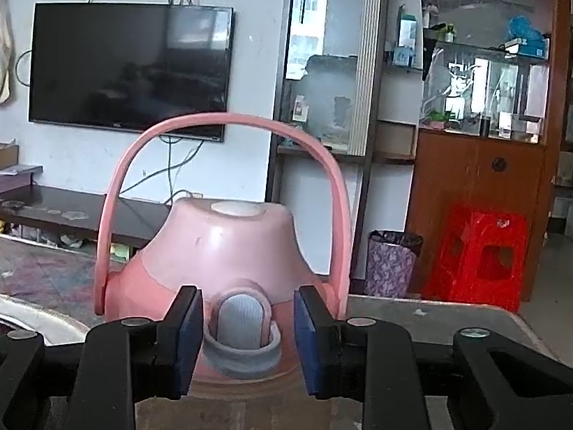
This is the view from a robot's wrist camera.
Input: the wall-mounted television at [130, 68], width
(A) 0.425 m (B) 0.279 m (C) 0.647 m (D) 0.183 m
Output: (C)
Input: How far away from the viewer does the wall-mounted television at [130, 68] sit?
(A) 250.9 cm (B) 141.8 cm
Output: (A)
